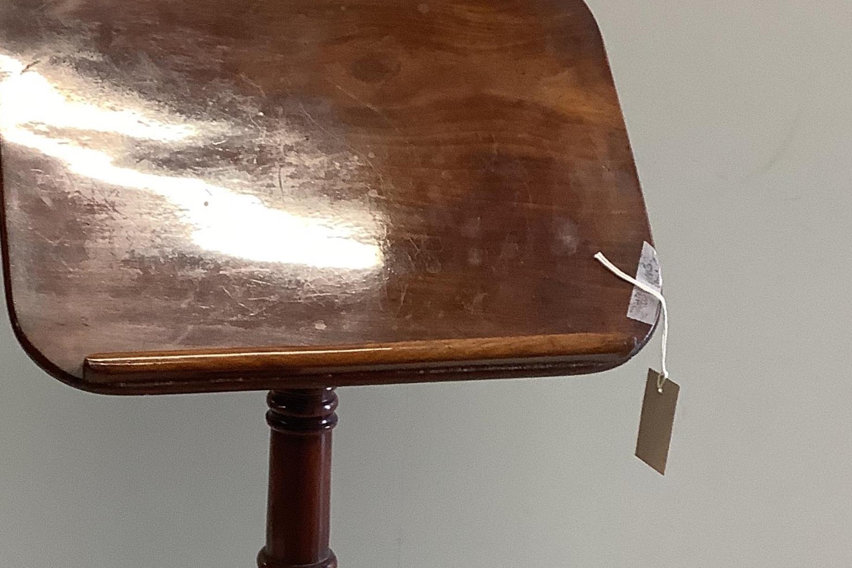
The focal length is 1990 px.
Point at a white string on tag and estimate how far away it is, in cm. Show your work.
Position in the image: (647, 293)
Opposite edges: (603, 253), (668, 374)
Apparent span = √((668 - 603)² + (374 - 253)²) = 137 px
Real span ≈ 10.7 cm
Depth = focal length · real span / apparent span = 1990 · 10.7 / 137 = 155.4 cm
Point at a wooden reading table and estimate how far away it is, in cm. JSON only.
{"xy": [302, 281], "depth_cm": 150.4}
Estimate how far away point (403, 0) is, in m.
1.689
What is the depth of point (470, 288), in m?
1.527
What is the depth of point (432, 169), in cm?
159.5
